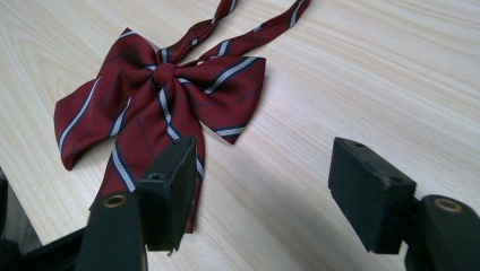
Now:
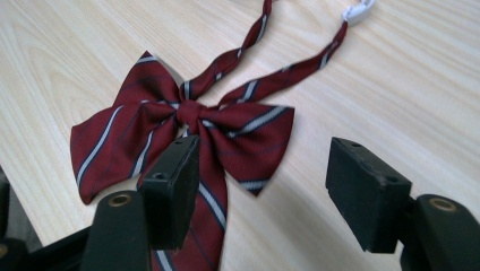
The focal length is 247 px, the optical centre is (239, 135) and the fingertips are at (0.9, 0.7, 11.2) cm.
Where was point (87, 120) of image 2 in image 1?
[71, 93]
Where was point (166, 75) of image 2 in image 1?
[145, 43]
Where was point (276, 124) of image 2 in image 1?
[248, 72]
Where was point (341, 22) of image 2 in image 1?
out of view
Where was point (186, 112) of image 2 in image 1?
[162, 72]
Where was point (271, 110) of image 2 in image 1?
[242, 61]
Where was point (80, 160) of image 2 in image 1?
[63, 127]
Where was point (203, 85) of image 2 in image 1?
[179, 50]
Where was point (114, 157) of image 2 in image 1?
[95, 120]
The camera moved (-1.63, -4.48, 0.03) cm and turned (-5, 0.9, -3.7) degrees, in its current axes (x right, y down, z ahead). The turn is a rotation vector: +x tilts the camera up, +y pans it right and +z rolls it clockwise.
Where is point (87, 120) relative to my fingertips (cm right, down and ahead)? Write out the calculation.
Same point in image 1: (71, 93)
Lens distortion: small
With the camera's turn undone = (71, 93) rotated by (5, -0.9, 3.7) degrees = (66, 59)
Parallax in y = 59 - 120 = -61 px
Pixels from centre = 59 - 135 = -76 px
Depth = (focal length * move down - pixels from centre * move ahead) / parallax = (247 * (-4.48) - (-76) * 0.03) / (-61) = (-1106.56 - (-2.28)) / (-61) = -1104.28 / (-61) = 18.1 cm
Right of the camera = (x - centre x) * depth / focal length = (87 - 239) * 18.1 / 247 = -11.1 cm
Down from the camera = (y - centre y) * depth / focal length = (120 - 135) * 18.1 / 247 = -1.1 cm
From the fingertips = (right, down, depth) - fingertips = (-11.1, -1.1, 18.1) - (0.9, 0.7, 11.2) = (-12.0, -1.8, 6.9) cm
Is that point where the fingertips would close? no
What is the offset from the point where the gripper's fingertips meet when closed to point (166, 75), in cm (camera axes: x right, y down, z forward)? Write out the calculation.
Same point in image 1: (145, 43)
Lens distortion: small
With the camera's turn undone = (145, 43) rotated by (5, -0.9, 3.7) degrees = (144, 11)
Parallax in y = 11 - 75 = -64 px
Pixels from centre = 11 - 135 = -124 px
Depth = (focal length * move down - pixels from centre * move ahead) / parallax = (247 * (-4.48) - (-124) * 0.03) / (-64) = (-1106.56 - (-3.72)) / (-64) = -1102.84 / (-64) = 17.2 cm
Right of the camera = (x - centre x) * depth / focal length = (166 - 239) * 17.2 / 247 = -5.1 cm
Down from the camera = (y - centre y) * depth / focal length = (75 - 135) * 17.2 / 247 = -4.2 cm
From the fingertips = (right, down, depth) - fingertips = (-5.1, -4.2, 17.2) - (0.9, 0.7, 11.2) = (-6.0, -4.9, 6.0) cm
Is that point where the fingertips would close? no
